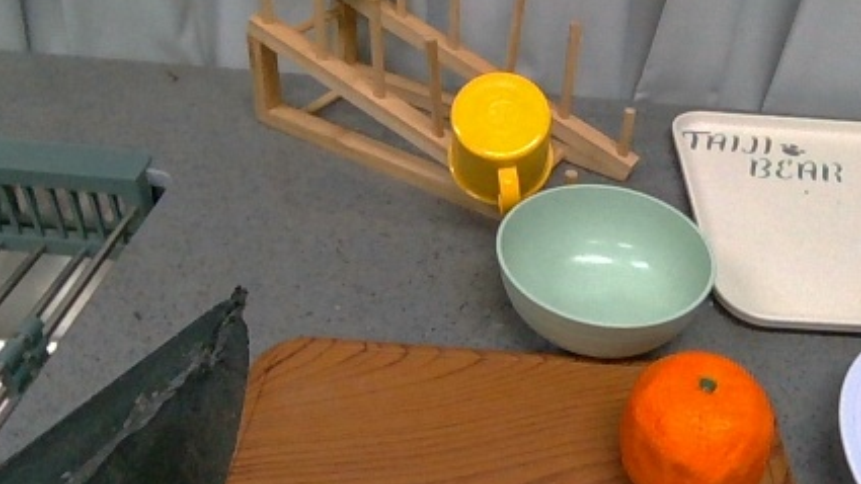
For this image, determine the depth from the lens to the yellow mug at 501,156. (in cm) 52.9 cm, roughly.
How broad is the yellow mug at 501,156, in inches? I'd estimate 2.5 in.
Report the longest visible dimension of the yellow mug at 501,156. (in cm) It comes to about 9.5 cm.
